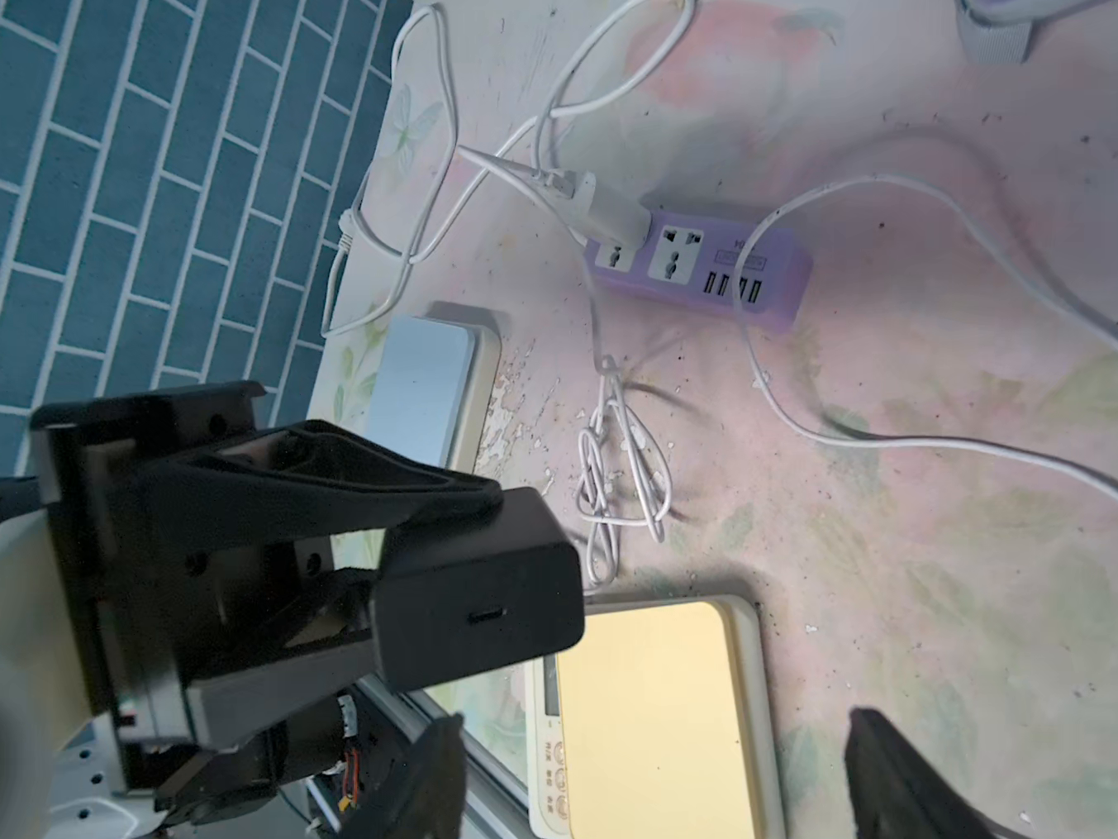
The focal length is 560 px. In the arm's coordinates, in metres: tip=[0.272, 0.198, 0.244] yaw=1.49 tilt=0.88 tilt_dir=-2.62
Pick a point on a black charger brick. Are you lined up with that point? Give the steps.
Black charger brick: pixel (482, 603)
Where the gripper would land, going straight down: (902, 618)
Gap right in the image ≈ -0.047 m
Gap up in the image ≈ 0.017 m
Image right, in the arm's axes = (cos(yaw), sin(yaw)) = (cos(1.49), sin(1.49)) = (0.081, 0.997)
Image up, in the arm's axes = (-sin(yaw), cos(yaw)) = (-0.997, 0.081)
Move = gap right · image right + gap up · image up = -0.047 · (0.081, 0.997) + 0.017 · (-0.997, 0.081) = (-0.021, -0.045) m
Target = tip + move = (0.272, 0.198) + (-0.021, -0.045) = (0.251, 0.153) m
Length of the move = √((-0.021)² + (-0.045)²) = 0.050 m
Lined up (within 0.02 m)? 0.050 ≥ 0.02, so no
